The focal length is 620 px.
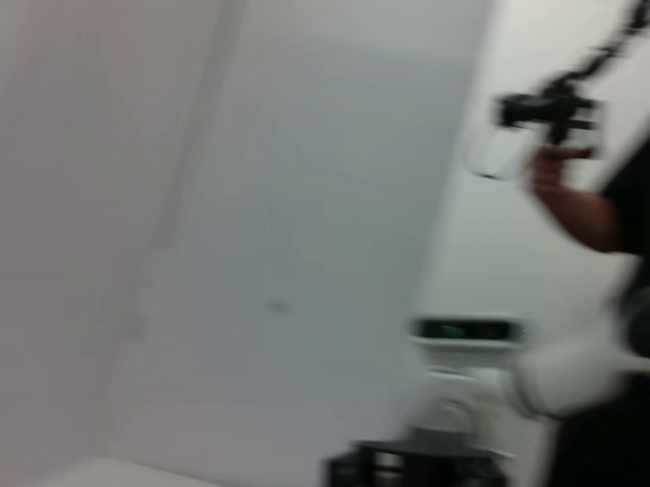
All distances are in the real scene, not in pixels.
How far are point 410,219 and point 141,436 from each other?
48.4 cm

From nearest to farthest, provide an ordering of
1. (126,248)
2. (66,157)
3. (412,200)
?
1. (66,157)
2. (126,248)
3. (412,200)

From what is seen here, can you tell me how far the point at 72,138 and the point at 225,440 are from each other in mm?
498

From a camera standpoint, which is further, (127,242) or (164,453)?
(164,453)

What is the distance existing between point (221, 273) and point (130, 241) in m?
0.197

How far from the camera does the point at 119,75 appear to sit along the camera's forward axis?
2.466ft

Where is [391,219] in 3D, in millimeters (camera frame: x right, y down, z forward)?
(108, -39, 914)

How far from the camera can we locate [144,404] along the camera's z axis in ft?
2.798

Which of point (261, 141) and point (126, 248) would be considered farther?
point (261, 141)

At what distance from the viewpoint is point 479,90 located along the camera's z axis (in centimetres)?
93.8

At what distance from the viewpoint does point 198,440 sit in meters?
0.948

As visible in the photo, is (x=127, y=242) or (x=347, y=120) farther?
(x=347, y=120)

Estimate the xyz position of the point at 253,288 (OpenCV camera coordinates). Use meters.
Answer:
(-0.100, 0.066, 0.957)

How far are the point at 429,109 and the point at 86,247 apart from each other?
0.515m

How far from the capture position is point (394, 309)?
0.898 meters

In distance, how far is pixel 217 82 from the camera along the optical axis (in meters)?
0.949

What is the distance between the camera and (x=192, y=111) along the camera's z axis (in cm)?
91.1

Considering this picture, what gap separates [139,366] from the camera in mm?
850

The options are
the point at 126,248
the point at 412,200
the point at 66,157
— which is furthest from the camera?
the point at 412,200

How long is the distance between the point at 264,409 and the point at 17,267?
427 mm

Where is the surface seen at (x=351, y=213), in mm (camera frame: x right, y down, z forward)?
(51, -49, 931)

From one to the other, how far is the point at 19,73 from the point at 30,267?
7.85 inches

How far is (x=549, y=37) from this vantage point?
1021 mm
